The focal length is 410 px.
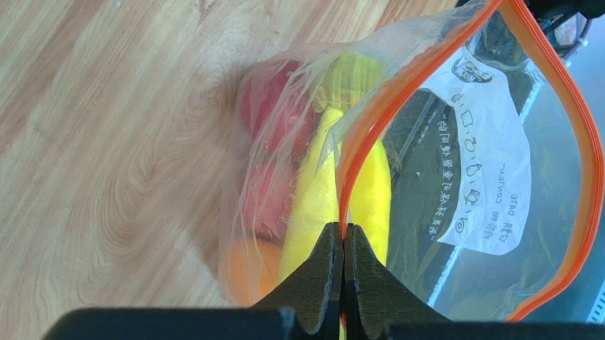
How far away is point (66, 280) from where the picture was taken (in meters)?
0.320

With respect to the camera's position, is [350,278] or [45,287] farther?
[45,287]

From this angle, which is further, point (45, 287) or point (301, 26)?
point (301, 26)

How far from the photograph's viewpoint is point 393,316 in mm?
72

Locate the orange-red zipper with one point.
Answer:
[592,161]

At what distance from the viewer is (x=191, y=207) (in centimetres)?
35.0

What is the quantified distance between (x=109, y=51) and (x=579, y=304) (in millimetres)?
704

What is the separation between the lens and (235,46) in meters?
0.349

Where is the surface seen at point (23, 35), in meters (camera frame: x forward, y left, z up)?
(0.295, 0.183, 0.089)

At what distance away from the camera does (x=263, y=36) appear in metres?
0.358

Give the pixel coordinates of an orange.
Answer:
[244,270]

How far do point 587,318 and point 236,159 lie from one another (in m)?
0.621

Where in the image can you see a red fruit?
(269, 109)

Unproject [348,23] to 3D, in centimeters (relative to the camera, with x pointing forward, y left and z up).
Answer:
(38.8, -4.4, 13.8)

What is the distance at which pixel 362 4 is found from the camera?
1.283 ft

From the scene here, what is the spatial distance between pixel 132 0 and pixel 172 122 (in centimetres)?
9.1

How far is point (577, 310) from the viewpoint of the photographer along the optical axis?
0.593 m

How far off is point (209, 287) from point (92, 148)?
5.74 inches

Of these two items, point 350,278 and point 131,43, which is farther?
point 131,43

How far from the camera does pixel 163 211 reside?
1.121 ft
